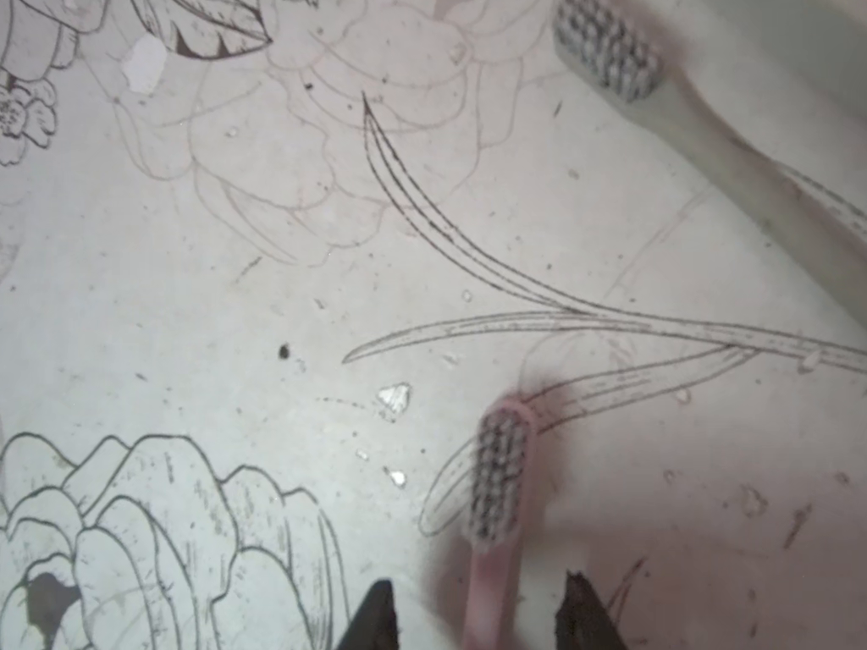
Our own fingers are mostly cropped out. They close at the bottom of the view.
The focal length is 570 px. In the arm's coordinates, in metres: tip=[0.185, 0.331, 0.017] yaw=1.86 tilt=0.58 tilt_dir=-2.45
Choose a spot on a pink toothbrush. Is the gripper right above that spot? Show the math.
Pink toothbrush: pixel (488, 601)
Where the gripper would land: (489, 599)
Error right in the picture ≈ 0.000 m
Error up in the picture ≈ 0.000 m
Picture right, in the arm's axes = (cos(yaw), sin(yaw)) = (cos(1.86), sin(1.86)) = (-0.285, 0.958)
Picture up, in the arm's axes = (-sin(yaw), cos(yaw)) = (-0.958, -0.285)
Move = error right * picture right + error up * picture up = 0.000 * (-0.285, 0.958) + 0.000 * (-0.958, -0.285) = (0.000, 0.000) m
Target = tip + move = (0.185, 0.331) + (0.000, 0.000) = (0.185, 0.331) m
Distance to move = sqrt(0.000^2 + 0.000^2) = 0.000 m
Lined up (within 0.02 m)? 0.000 < 0.02, so yes
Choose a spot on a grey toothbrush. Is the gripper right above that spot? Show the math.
Grey toothbrush: pixel (800, 229)
Where the gripper would land: (489, 599)
Error right in the picture ≈ 0.051 m
Error up in the picture ≈ 0.060 m
Picture right, in the arm's axes = (cos(yaw), sin(yaw)) = (cos(1.86), sin(1.86)) = (-0.285, 0.958)
Picture up, in the arm's axes = (-sin(yaw), cos(yaw)) = (-0.958, -0.285)
Move = error right * picture right + error up * picture up = 0.051 * (-0.285, 0.958) + 0.060 * (-0.958, -0.285) = (-0.072, 0.032) m
Target = tip + move = (0.185, 0.331) + (-0.072, 0.032) = (0.113, 0.363) m
Distance to move = sqrt((-0.072)^2 + 0.032^2) = 0.079 m
Lined up (within 0.02 m)? 0.079 >= 0.02, so no
